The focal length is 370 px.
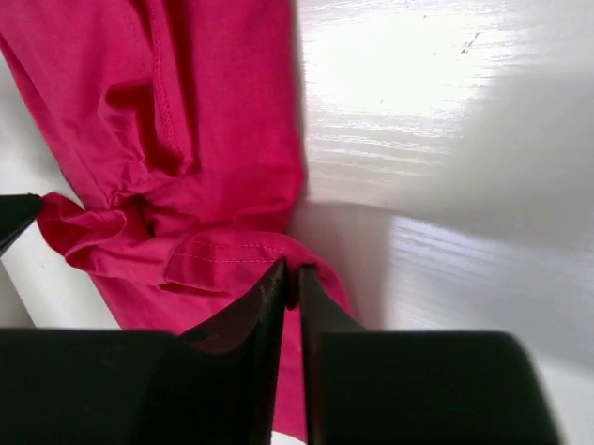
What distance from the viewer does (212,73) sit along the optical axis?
6.45 inches

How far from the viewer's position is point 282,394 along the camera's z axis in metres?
0.221

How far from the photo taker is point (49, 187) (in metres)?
0.356

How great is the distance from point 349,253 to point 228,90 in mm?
93

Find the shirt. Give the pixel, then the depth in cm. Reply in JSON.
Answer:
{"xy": [186, 138], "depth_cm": 18.5}

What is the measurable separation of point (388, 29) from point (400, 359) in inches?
4.89

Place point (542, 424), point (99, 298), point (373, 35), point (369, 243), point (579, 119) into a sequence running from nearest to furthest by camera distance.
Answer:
point (542, 424) → point (579, 119) → point (373, 35) → point (369, 243) → point (99, 298)

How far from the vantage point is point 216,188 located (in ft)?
0.638

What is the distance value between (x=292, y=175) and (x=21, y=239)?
0.478 meters

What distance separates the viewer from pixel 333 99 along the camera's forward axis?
14.9 cm

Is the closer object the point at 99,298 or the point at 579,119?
the point at 579,119

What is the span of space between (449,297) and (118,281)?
239 mm

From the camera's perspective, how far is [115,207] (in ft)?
0.802

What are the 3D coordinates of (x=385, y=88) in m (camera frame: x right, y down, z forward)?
(0.033, -0.050, 0.135)

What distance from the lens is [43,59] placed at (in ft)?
0.735

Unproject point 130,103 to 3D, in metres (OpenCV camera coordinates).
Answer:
(-0.085, -0.061, 0.189)

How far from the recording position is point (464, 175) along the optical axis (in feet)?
0.431

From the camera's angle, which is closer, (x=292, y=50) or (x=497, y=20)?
(x=497, y=20)
